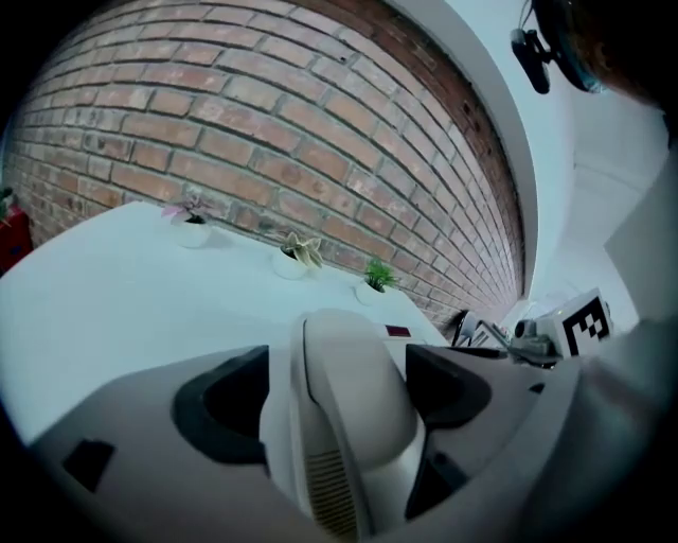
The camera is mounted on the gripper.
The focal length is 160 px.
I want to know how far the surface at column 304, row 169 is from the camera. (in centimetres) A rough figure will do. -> 28
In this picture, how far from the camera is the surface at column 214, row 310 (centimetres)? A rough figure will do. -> 14
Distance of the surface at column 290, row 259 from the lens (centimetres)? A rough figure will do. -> 23
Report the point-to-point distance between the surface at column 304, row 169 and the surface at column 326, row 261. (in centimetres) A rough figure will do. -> 22
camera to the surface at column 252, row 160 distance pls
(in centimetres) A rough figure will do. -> 24
